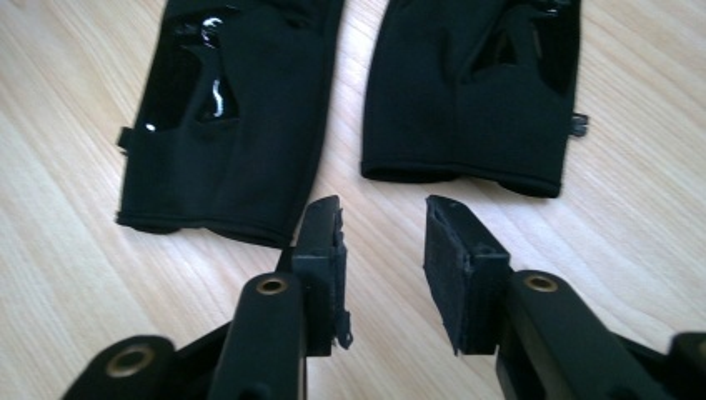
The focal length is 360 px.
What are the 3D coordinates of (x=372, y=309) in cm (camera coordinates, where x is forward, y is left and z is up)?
(16.0, -0.9, -4.8)

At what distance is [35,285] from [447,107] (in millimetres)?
209

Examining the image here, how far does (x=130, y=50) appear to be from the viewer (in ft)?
0.66

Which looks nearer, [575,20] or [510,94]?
[510,94]

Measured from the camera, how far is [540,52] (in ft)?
0.56

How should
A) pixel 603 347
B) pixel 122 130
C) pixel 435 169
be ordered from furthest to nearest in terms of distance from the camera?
pixel 122 130
pixel 435 169
pixel 603 347

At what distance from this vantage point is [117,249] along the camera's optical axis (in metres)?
0.17

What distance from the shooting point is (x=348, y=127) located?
0.18m

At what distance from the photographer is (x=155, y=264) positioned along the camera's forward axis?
16.9 cm

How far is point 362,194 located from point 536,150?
81mm

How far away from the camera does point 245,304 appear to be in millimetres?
64

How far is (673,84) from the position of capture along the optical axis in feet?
0.60

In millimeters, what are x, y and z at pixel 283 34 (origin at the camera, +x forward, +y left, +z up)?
(184, 35, 84)

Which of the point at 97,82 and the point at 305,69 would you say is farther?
the point at 97,82

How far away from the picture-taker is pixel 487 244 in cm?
7.5

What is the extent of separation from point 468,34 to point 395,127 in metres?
0.06

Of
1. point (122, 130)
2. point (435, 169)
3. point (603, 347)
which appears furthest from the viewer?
point (122, 130)

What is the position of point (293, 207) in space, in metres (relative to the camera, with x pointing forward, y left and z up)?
(0.161, 0.026, -0.003)

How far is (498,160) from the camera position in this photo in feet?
0.52

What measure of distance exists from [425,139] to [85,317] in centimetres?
17.5

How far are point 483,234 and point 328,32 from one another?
149 mm

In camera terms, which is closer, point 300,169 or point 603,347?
point 603,347

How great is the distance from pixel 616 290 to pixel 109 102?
0.27 metres
